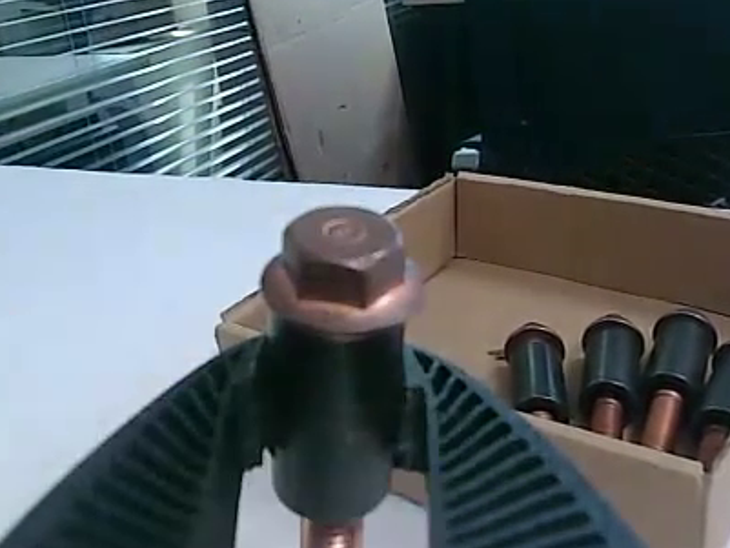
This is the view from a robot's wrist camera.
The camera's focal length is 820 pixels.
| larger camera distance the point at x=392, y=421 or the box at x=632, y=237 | box at x=632, y=237 |
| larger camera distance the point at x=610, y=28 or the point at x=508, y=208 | point at x=610, y=28 |
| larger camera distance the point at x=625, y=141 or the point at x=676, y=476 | point at x=625, y=141 |
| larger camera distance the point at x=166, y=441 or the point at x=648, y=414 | point at x=648, y=414 |
